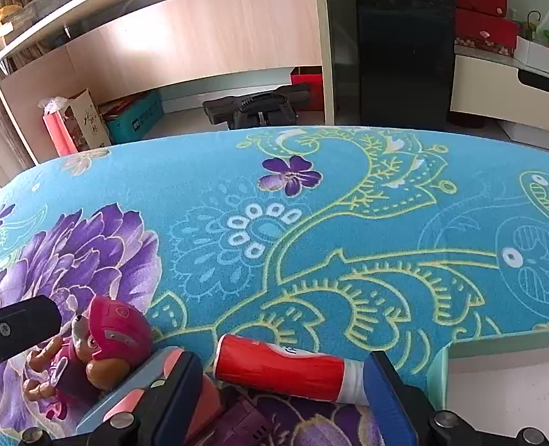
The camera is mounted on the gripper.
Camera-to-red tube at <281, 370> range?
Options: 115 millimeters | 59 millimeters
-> 115 millimeters
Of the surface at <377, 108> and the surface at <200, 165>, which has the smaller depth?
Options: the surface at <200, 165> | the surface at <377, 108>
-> the surface at <200, 165>
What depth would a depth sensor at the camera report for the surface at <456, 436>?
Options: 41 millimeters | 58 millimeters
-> 58 millimeters
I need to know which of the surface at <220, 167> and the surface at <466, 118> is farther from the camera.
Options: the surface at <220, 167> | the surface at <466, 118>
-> the surface at <466, 118>
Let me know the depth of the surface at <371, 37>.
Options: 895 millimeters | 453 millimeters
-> 895 millimeters
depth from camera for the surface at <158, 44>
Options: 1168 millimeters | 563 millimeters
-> 1168 millimeters
